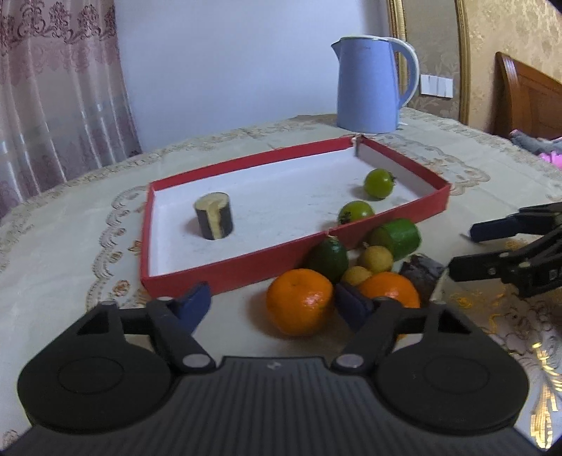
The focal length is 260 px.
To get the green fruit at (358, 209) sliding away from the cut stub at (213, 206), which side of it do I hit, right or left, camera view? left
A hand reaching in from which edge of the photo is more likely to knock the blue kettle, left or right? right
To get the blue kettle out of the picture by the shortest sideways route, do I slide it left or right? right
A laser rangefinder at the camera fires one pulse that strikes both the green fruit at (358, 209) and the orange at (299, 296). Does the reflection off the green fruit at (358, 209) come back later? yes
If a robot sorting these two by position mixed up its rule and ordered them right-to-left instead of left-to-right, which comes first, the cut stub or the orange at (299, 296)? the orange
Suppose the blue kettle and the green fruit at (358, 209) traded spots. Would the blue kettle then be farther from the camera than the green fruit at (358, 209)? no
